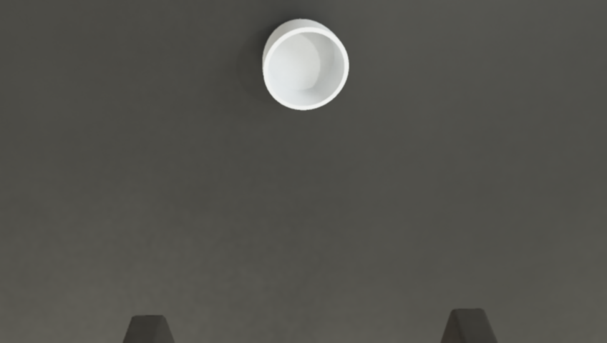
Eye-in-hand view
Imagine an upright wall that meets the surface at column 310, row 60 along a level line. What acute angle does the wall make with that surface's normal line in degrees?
0
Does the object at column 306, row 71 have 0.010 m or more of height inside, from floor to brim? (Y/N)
Y
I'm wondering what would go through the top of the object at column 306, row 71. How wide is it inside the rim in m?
0.035
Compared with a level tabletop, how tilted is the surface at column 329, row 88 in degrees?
88
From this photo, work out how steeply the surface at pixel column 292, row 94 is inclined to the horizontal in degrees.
84
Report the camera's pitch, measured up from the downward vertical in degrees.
37
